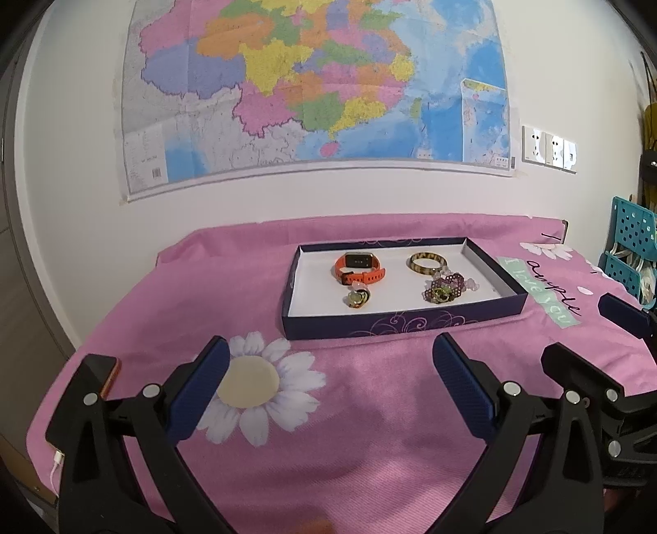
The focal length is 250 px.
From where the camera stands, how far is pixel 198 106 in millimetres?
388

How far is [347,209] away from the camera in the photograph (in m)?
0.50

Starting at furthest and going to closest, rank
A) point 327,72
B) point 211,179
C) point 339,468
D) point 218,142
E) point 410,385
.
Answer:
point 211,179
point 218,142
point 327,72
point 410,385
point 339,468

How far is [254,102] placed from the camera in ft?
1.30

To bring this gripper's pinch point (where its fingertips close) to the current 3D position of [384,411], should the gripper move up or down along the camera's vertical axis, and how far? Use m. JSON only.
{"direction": "down", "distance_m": 0.084}

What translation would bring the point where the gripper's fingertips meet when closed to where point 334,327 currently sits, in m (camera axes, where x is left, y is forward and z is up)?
(-0.004, 0.120, -0.028)

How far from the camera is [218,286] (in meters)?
0.36

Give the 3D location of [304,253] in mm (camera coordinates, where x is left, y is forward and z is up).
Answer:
(42, 413, 19)

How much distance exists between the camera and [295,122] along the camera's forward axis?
16.41 inches

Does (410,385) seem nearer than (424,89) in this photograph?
Yes

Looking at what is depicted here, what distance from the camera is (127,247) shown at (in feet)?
1.71

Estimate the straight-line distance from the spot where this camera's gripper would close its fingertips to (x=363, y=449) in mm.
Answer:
103

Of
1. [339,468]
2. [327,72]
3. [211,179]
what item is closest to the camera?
[339,468]

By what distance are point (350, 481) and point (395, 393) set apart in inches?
3.47

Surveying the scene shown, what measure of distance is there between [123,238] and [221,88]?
1.515ft

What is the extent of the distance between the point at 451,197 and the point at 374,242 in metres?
0.23

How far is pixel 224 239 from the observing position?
1.611 feet

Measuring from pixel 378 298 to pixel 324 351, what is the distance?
0.11m

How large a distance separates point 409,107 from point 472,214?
0.27 meters

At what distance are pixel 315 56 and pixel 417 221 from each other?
15.24 inches

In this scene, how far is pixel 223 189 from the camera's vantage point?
47.2cm

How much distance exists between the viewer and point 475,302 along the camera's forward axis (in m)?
0.24

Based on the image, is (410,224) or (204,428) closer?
(204,428)

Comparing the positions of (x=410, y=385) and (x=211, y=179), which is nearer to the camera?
(x=410, y=385)

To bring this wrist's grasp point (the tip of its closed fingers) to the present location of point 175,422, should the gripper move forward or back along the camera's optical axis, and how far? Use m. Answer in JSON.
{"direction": "back", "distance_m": 0.075}

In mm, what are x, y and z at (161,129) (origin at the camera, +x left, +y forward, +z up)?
(370, 401, 296)

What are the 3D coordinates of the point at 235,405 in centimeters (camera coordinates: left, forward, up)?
(8.2, 18.3, -12.1)
